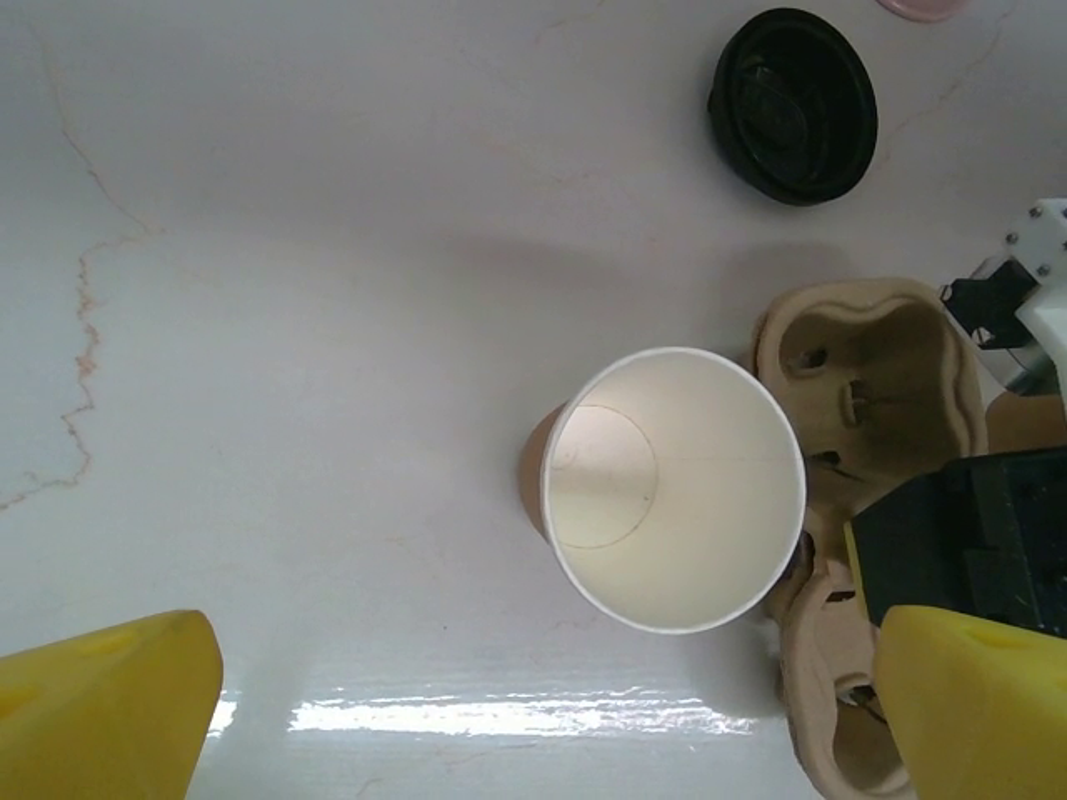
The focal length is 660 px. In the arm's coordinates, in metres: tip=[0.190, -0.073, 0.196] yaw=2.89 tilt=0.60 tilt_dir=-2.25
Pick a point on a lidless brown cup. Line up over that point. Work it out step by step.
Lidless brown cup: at (676, 487)
Going straight down, the gripper lands at: (423, 524)
Offset right in the picture ≈ 0.103 m
Offset up in the picture ≈ 0.014 m
Picture right, in the arm's axes = (cos(yaw), sin(yaw)) = (cos(2.89), sin(2.89)) = (-0.969, 0.249)
Picture up, in the arm's axes = (-sin(yaw), cos(yaw)) = (-0.249, -0.969)
Move = offset right × picture right + offset up × picture up = 0.103 × (-0.969, 0.249) + 0.014 × (-0.249, -0.969) = (-0.103, 0.012) m
New position = tip + move = (0.190, -0.073) + (-0.103, 0.012) = (0.087, -0.061) m
Distance to move = √((-0.103)² + 0.012²) = 0.104 m
Already lined up (within 0.02 m)? 0.104 ≥ 0.02, so no
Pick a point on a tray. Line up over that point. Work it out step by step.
Tray: at (876, 384)
Going straight down, the gripper lands at: (423, 524)
Offset right in the picture ≈ 0.208 m
Offset up in the picture ≈ 0.060 m
Picture right, in the arm's axes = (cos(yaw), sin(yaw)) = (cos(2.89), sin(2.89)) = (-0.969, 0.249)
Picture up, in the arm's axes = (-sin(yaw), cos(yaw)) = (-0.249, -0.969)
Move = offset right × picture right + offset up × picture up = 0.208 × (-0.969, 0.249) + 0.060 × (-0.249, -0.969) = (-0.216, -0.006) m
New position = tip + move = (0.190, -0.073) + (-0.216, -0.006) = (-0.026, -0.079) m
Distance to move = √((-0.216)² + (-0.006)²) = 0.216 m
Already lined up (within 0.02 m)? 0.216 ≥ 0.02, so no
